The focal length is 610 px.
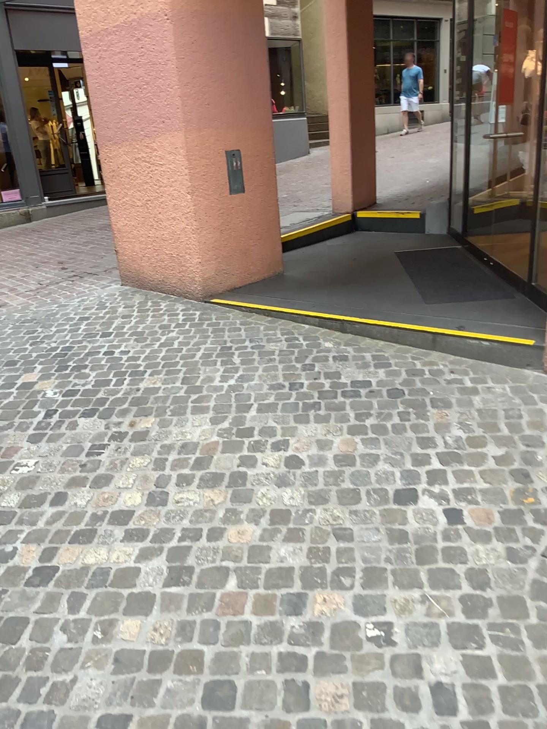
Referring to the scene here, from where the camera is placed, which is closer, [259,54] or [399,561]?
[399,561]

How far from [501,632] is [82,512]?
1.55 meters

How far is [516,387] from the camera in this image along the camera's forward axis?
115 inches

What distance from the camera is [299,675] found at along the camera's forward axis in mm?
1651

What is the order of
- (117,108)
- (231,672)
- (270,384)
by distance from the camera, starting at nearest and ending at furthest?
(231,672)
(270,384)
(117,108)

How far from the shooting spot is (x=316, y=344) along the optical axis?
356 centimetres

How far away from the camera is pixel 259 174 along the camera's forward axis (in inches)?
183

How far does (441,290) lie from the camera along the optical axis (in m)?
4.10

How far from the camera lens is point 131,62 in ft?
13.6

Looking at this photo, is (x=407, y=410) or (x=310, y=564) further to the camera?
(x=407, y=410)

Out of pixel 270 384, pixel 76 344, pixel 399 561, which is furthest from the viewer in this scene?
pixel 76 344

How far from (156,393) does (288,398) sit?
712 mm

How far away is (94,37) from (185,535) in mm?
3771

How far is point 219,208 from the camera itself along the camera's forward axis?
4.45 metres

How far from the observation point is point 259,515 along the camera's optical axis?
225 cm

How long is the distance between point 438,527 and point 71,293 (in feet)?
12.2

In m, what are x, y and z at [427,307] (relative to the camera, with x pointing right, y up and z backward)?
(0.96, 0.30, -3.76)

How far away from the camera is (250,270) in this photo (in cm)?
480

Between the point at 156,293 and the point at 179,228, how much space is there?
1.96 ft

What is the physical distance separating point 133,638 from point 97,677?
15cm

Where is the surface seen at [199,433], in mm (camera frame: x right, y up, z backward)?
(-340, -356, -2828)

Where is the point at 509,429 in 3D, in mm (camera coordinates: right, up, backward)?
(1018, -315, -2596)

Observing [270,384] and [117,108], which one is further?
[117,108]
